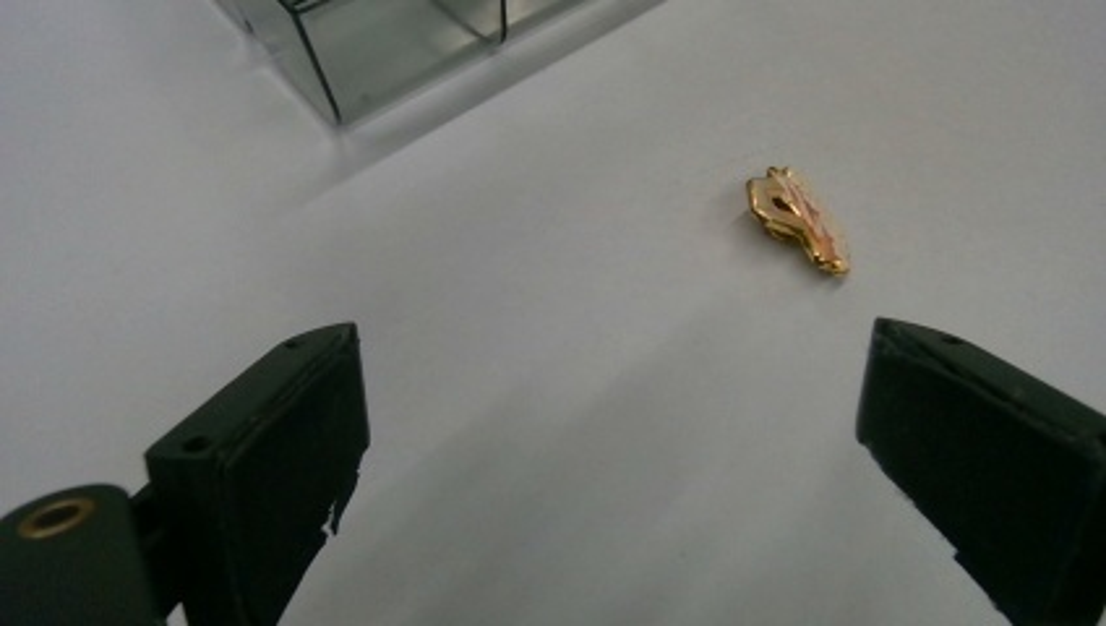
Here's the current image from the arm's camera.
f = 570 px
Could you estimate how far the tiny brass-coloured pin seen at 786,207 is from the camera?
15.6 centimetres.
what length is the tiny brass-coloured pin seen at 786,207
3.2 centimetres.
